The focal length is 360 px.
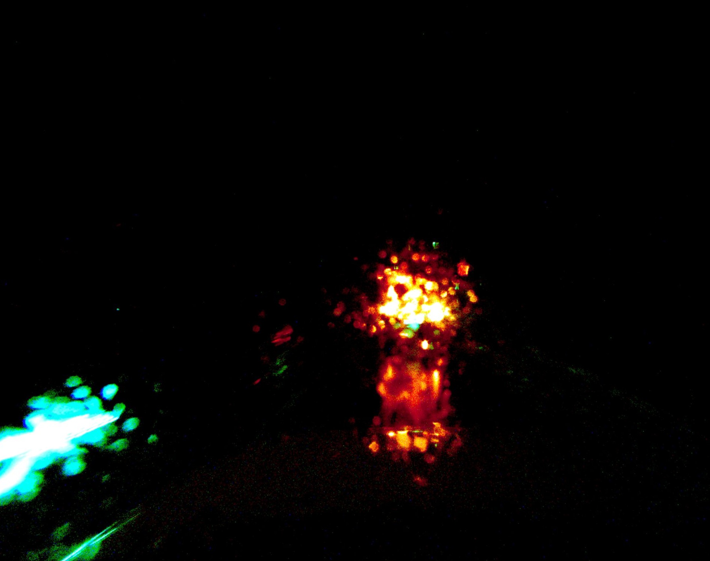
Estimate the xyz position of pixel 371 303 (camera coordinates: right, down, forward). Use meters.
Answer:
(2.12, 2.95, 47.91)

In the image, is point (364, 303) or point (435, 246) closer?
point (364, 303)

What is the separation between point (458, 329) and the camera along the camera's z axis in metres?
12.9

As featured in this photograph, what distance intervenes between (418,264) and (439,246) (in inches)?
185

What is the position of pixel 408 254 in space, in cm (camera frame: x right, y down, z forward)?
(900, -438, 6138)

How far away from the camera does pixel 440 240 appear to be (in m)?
59.6

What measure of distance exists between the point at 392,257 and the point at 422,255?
206 inches

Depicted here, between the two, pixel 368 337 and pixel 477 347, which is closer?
pixel 477 347

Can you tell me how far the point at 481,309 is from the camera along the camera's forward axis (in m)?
16.9

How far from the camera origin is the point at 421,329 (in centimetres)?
1046

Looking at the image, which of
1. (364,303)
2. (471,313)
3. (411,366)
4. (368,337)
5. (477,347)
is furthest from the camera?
(364,303)

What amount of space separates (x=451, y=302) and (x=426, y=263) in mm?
23620

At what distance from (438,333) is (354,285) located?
2068 inches

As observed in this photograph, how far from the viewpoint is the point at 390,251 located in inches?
2459

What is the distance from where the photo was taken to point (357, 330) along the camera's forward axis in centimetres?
1466

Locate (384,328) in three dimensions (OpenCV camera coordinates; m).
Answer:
(0.86, 1.41, 10.68)

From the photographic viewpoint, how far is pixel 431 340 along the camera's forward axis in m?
10.5

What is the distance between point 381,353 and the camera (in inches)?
351

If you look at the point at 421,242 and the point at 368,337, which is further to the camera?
the point at 421,242

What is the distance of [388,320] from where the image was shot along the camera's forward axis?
1069 centimetres

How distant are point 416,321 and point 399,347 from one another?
909 millimetres

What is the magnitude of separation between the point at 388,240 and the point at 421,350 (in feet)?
174

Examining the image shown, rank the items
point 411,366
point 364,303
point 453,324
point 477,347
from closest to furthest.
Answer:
point 477,347
point 411,366
point 453,324
point 364,303
